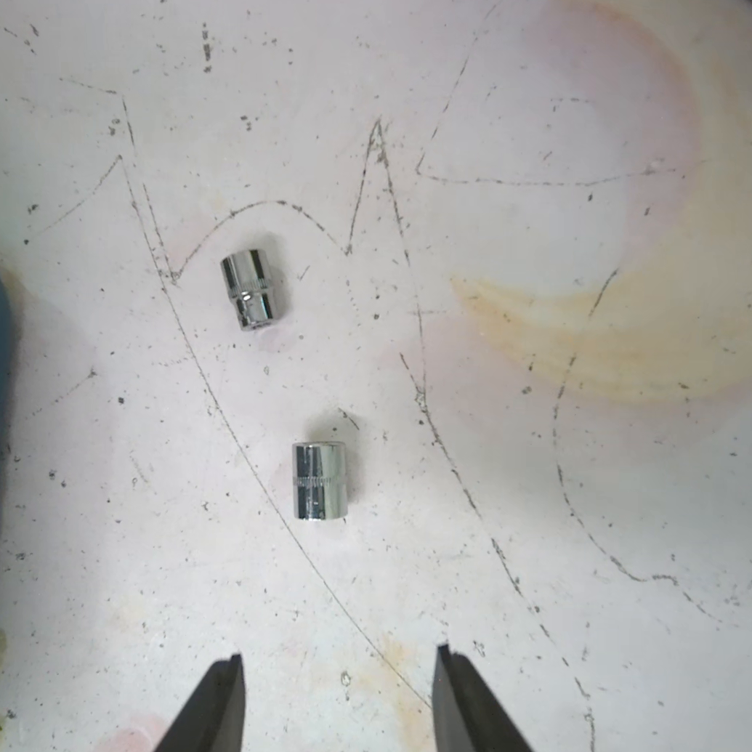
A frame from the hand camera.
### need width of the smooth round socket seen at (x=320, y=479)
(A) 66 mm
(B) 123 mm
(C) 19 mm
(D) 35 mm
C

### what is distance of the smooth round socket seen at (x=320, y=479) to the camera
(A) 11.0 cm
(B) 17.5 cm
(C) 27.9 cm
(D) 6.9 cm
B

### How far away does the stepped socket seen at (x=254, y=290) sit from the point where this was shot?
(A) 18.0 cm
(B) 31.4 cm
A

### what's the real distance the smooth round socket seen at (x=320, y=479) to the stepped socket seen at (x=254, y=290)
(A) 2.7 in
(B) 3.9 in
A

